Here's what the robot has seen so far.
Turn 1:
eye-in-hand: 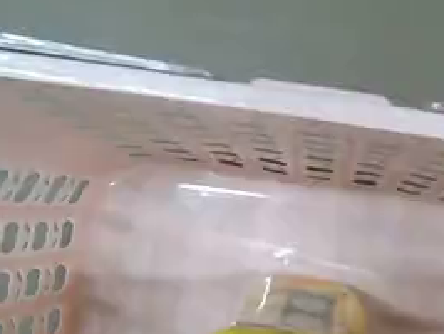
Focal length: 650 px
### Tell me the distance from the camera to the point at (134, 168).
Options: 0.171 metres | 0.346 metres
0.346 metres

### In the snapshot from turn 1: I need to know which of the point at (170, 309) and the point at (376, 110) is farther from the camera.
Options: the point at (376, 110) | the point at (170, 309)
the point at (170, 309)

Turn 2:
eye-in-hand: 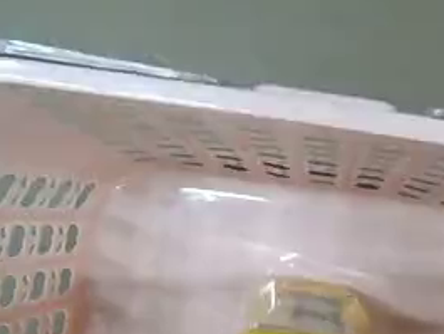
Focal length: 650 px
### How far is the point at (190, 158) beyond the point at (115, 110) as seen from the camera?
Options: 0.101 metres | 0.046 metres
0.101 metres

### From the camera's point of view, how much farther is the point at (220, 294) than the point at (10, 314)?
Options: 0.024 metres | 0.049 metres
0.049 metres

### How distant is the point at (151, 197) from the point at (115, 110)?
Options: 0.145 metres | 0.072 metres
0.145 metres

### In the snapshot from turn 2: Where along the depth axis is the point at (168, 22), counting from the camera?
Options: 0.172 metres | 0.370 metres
0.370 metres

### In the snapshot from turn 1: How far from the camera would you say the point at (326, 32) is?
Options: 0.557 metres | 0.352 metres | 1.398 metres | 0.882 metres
0.352 metres

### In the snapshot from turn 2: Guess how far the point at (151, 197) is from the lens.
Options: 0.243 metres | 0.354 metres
0.354 metres

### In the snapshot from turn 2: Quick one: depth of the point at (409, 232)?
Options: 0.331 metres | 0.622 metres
0.331 metres

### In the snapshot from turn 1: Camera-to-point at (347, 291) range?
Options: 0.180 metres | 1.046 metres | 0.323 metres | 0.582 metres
0.323 metres

